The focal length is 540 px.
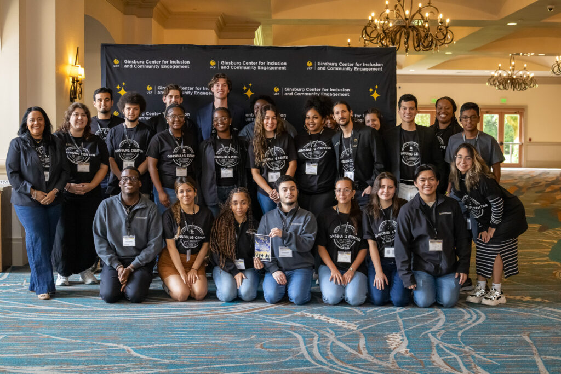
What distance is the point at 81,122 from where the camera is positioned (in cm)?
443

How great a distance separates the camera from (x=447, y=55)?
1592 cm

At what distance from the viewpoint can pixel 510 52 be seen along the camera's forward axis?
14859 millimetres

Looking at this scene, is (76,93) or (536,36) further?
(536,36)

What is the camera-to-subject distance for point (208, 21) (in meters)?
10.3

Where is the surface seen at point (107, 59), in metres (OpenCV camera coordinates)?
(-1.76, -1.30, 5.48)

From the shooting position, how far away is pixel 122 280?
13.1 feet

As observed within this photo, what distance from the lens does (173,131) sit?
470 cm

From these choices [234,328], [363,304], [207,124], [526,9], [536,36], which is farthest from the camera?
[536,36]

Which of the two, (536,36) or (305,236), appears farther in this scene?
(536,36)

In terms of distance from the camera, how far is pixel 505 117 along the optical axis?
2212 cm

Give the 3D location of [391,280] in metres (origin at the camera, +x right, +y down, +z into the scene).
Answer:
(0.84, 0.70, 4.08)

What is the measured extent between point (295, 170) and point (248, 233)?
74cm

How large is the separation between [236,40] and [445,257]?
863cm

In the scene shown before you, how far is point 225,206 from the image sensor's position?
4.28 meters

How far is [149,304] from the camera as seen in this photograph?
401 centimetres

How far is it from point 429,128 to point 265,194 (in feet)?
5.09

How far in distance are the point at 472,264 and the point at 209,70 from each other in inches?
134

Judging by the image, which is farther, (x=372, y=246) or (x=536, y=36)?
(x=536, y=36)

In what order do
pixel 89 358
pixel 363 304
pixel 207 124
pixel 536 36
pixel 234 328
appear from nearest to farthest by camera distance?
pixel 89 358
pixel 234 328
pixel 363 304
pixel 207 124
pixel 536 36

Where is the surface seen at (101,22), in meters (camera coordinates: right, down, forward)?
(-2.58, -2.37, 7.79)

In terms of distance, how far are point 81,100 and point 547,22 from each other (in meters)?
9.55

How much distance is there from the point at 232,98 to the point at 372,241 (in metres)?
2.27
